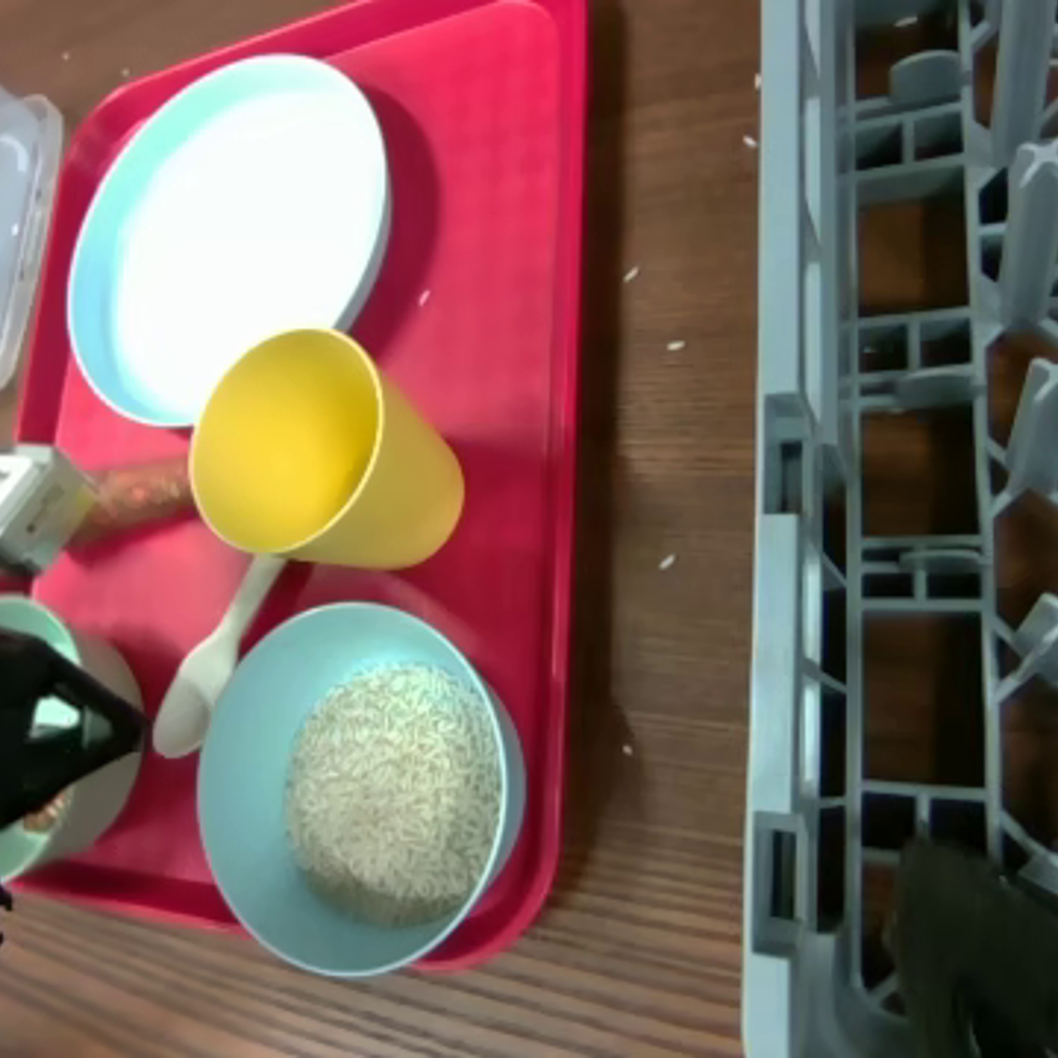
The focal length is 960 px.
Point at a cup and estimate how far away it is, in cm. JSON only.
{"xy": [324, 468], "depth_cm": 35.6}
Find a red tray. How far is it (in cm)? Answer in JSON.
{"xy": [462, 69], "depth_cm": 41.8}
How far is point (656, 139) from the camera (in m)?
0.37
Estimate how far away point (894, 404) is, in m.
0.29
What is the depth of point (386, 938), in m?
0.32
